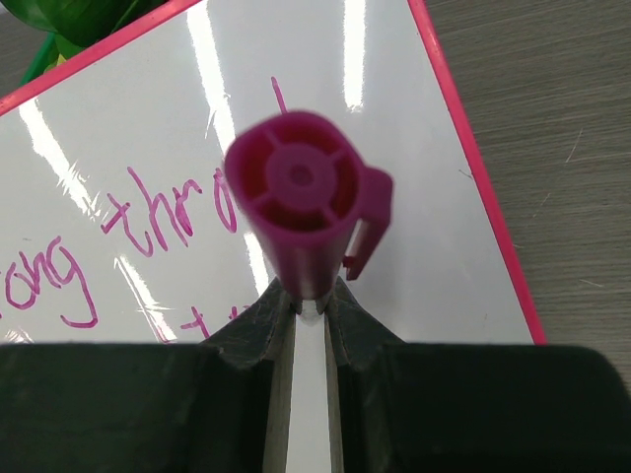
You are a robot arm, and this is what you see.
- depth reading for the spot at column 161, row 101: 18 cm.
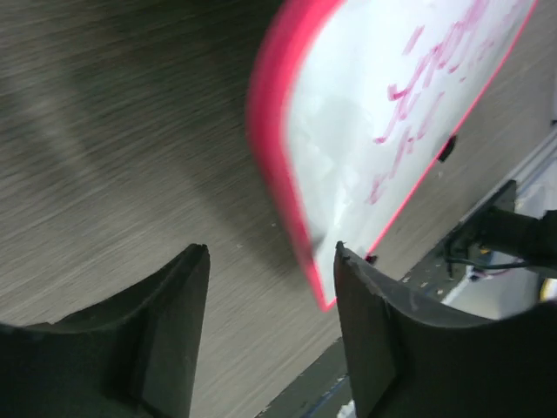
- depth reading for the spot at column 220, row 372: 29 cm.
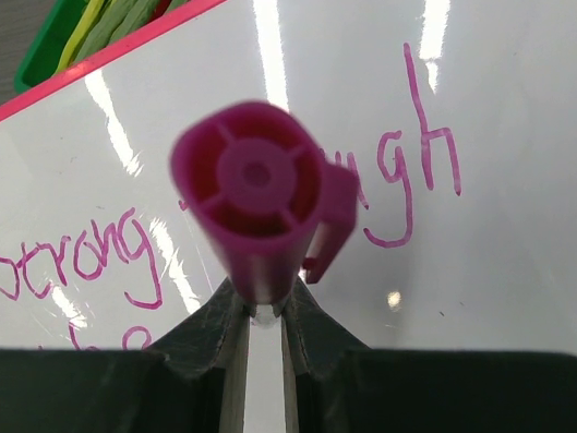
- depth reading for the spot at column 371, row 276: 17 cm.
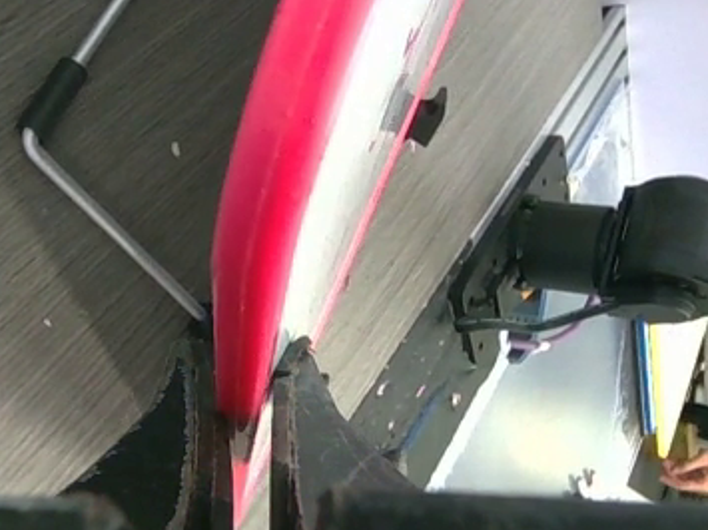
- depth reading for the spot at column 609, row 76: 74 cm.
